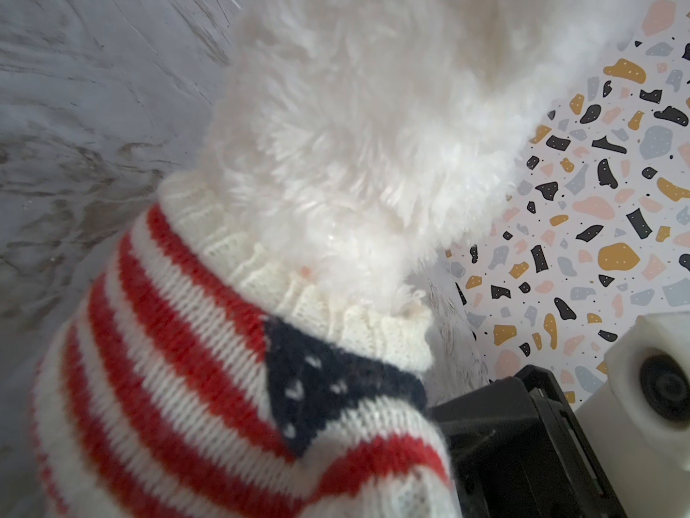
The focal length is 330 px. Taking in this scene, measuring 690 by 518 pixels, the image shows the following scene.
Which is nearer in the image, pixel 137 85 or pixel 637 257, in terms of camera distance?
pixel 137 85

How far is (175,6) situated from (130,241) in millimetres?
332

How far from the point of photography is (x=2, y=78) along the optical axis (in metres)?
0.194

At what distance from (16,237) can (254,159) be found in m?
0.166

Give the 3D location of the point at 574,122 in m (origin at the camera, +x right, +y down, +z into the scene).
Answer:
(0.488, -0.269, 0.639)

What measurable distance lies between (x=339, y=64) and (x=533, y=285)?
2.371 feet

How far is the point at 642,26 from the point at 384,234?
875mm

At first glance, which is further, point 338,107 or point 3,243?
point 3,243

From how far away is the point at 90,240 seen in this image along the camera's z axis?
19.4cm

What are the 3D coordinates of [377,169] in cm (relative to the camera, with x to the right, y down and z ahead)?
(0.7, -1.8, 7.0)

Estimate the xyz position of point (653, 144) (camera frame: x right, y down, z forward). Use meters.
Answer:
(0.596, -0.207, 0.562)

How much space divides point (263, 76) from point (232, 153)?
1.6 cm

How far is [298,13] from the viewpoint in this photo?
0.065m

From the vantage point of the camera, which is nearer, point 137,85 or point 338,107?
point 338,107

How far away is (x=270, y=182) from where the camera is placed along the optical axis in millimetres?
72

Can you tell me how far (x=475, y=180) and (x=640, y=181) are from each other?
0.747 metres

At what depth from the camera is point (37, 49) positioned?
213 mm

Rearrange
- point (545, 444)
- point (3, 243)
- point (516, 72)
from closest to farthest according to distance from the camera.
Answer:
point (516, 72) < point (545, 444) < point (3, 243)

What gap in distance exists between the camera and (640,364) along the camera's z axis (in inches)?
3.72

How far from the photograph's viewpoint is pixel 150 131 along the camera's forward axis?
9.77 inches

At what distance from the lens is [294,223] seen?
0.072m

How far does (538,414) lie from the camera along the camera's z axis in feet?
0.437

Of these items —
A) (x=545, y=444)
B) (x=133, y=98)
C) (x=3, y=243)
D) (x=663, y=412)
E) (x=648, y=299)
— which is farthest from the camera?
(x=648, y=299)
